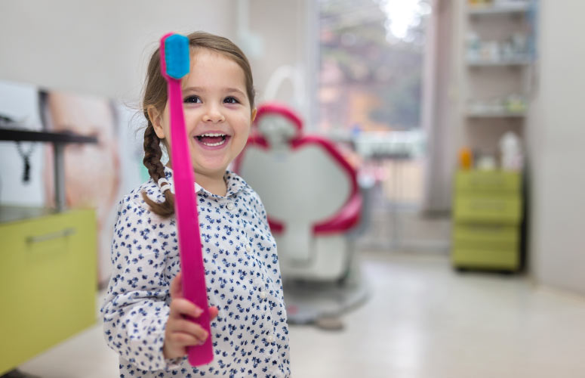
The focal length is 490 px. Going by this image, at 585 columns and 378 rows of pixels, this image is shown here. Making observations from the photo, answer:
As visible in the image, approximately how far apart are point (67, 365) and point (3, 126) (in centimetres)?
98

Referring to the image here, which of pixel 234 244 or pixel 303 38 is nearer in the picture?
pixel 234 244

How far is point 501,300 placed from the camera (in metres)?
2.97

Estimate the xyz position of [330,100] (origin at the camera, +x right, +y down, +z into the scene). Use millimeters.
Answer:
(387, -883, 4957)

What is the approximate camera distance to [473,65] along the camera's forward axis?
12.9ft

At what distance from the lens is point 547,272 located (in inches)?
124

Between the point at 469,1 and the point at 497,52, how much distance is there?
44 centimetres

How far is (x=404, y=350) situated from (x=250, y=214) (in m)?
1.58

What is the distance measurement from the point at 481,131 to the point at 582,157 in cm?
118

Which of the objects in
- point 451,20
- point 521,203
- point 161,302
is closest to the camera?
point 161,302

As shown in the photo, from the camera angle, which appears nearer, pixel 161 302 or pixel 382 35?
pixel 161 302

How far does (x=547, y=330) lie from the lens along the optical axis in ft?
8.06

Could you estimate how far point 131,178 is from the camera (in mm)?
2975

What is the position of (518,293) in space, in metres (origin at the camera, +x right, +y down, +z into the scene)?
(1.43, 0.66, 3.12)

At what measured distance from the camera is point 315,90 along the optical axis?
4.98 meters

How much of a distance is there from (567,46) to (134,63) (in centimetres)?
265

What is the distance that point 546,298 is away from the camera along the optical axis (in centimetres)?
300

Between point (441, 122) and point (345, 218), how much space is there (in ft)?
7.36

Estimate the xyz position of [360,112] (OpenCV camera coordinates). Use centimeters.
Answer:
(67, -76, 487)

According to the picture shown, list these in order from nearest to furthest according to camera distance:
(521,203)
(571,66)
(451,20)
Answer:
(571,66) → (521,203) → (451,20)

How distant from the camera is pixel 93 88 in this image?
2.71 metres

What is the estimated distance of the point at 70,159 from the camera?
247 cm

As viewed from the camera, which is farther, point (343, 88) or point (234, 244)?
point (343, 88)
